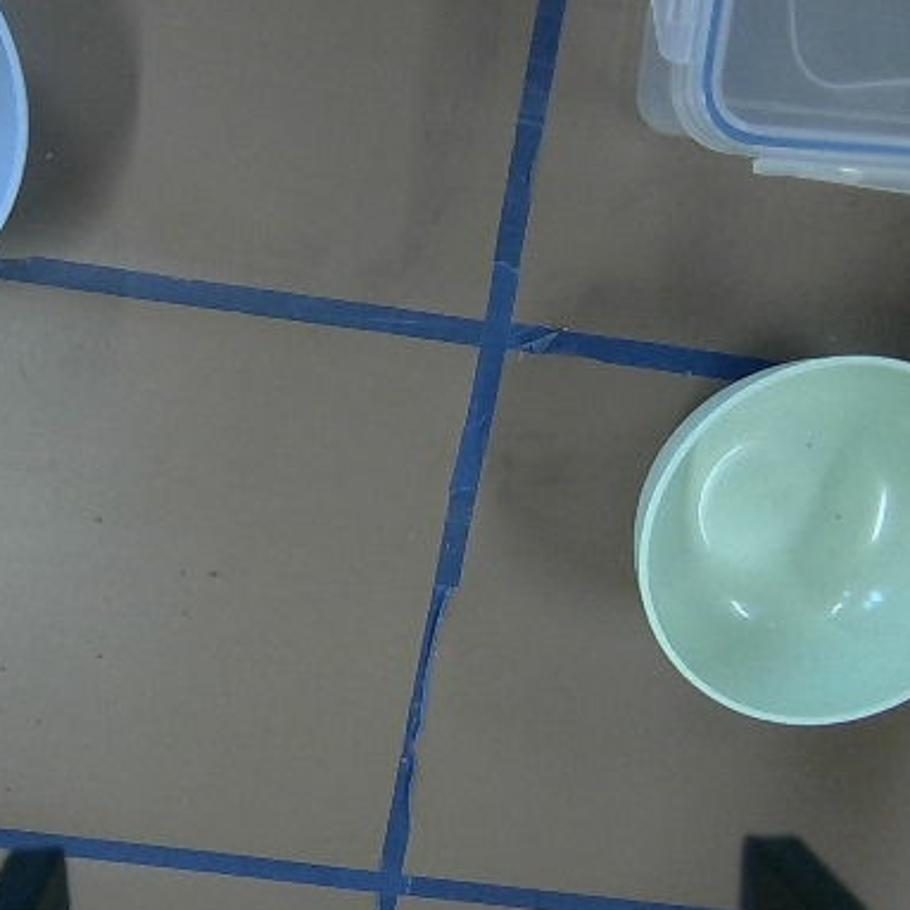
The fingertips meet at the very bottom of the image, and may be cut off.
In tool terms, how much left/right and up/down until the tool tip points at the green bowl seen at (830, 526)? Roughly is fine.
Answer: Right 190 millimetres and up 4 millimetres
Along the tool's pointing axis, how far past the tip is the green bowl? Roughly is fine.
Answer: 278 millimetres
